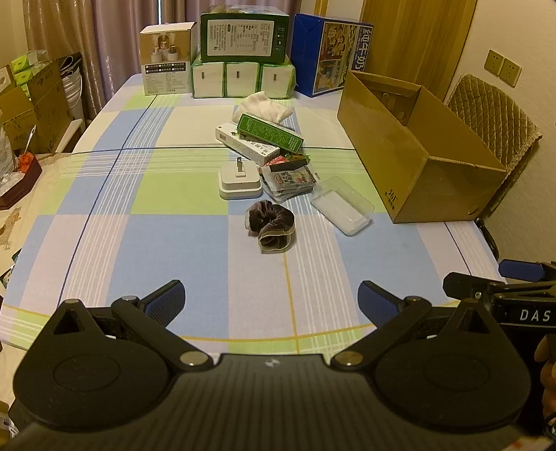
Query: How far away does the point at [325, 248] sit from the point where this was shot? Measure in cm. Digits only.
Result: 34.7
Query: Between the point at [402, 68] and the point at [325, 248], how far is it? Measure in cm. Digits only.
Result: 86.6
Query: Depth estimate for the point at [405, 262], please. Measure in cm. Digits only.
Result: 34.4
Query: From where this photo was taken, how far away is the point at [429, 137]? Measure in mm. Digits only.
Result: 540
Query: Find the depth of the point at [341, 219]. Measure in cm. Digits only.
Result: 38.0
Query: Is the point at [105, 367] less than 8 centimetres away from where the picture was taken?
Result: yes
